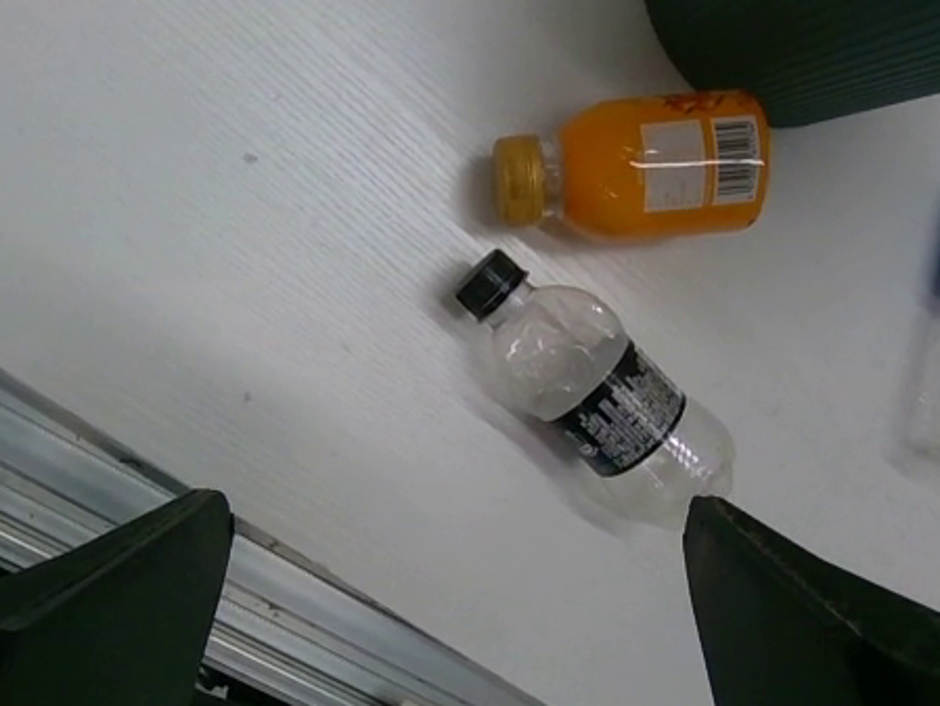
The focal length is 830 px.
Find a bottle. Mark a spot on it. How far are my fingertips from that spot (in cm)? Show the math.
Where the fingertips would meet: at (452, 511), depth ≈ 14.9 cm
Bottle: at (570, 367), depth ≈ 35.6 cm
Ahead = object depth - fingertip depth = 35.6 - 14.9 = 20.7 cm
Right of the fingertips ≈ 4.3 cm
Down from the fingertips ≈ -3.9 cm
Distance = √(ahead² + right² + down²) = √(20.7² + 4.3² + (-3.9)²) = 21.5 cm
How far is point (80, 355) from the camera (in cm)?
34.2
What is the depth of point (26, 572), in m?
0.104
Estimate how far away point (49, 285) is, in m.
0.335
